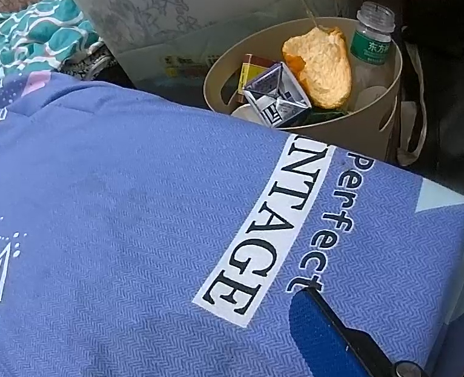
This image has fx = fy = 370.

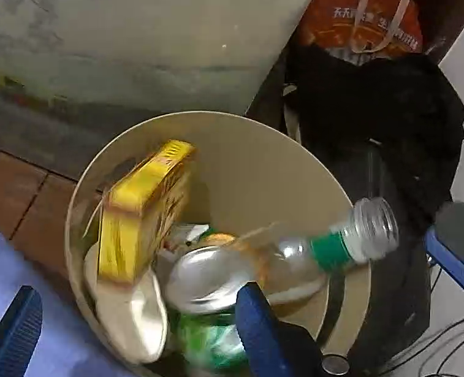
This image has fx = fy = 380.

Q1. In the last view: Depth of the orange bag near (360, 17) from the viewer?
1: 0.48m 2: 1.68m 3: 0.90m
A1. 3

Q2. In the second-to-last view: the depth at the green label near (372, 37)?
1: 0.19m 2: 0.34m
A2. 2

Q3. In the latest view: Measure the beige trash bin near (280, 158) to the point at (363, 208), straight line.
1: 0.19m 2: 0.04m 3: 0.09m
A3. 3

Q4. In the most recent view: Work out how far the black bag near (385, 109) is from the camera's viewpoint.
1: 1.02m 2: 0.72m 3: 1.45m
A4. 2

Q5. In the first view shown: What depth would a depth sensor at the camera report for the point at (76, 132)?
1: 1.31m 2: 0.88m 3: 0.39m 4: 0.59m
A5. 3

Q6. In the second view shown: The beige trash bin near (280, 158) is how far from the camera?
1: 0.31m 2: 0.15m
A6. 1

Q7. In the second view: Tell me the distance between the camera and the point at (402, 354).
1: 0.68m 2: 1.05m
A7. 1

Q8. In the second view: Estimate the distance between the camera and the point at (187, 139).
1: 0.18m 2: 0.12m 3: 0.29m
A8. 3

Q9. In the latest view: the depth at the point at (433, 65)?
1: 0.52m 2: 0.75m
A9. 2

